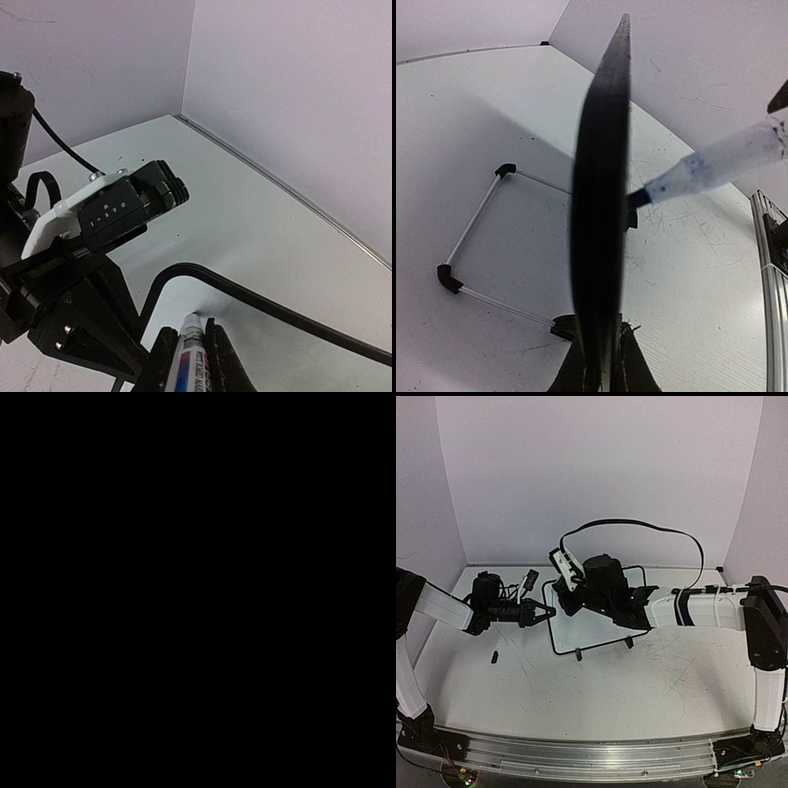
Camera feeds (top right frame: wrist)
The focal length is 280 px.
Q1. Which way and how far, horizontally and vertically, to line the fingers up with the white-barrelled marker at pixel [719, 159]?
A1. Aligning the claw with the white-barrelled marker at pixel [719, 159] in the end effector's frame takes 20 millimetres to the right and 72 millimetres up.

